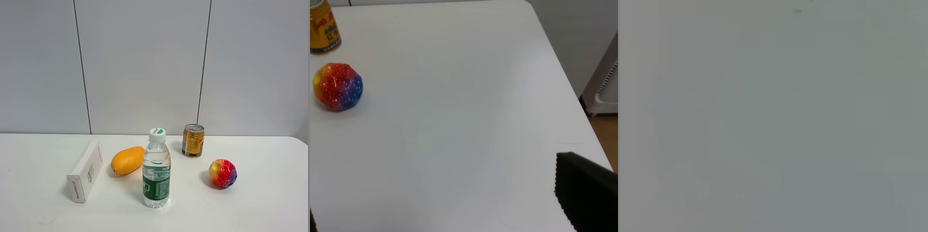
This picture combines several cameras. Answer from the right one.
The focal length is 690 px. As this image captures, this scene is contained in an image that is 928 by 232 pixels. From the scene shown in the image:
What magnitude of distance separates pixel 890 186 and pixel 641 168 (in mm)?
153

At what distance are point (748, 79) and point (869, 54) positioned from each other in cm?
8.3

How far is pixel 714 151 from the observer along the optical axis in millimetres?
434

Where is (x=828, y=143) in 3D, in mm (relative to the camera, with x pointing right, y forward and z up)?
(33, 422, -17)

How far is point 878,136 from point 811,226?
72 mm

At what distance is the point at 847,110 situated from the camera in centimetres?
43.6

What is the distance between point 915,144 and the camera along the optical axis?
40.8 cm

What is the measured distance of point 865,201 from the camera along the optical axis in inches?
15.36

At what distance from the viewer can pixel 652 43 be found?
0.508 m

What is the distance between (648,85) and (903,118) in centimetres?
17.5

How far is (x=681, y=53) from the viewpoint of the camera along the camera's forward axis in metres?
0.496

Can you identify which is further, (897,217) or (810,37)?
(810,37)

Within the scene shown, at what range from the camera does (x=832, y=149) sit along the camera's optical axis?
418mm

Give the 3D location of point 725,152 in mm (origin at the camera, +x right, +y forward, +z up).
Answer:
(-29, 432, -22)

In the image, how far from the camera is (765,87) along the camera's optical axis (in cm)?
46.1

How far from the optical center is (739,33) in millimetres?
499

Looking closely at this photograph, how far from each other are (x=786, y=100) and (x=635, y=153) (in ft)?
0.323

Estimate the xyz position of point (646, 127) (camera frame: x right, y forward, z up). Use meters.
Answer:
(-0.080, 0.457, -0.007)

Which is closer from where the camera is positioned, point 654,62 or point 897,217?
point 897,217

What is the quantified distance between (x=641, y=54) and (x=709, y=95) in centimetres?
6.9
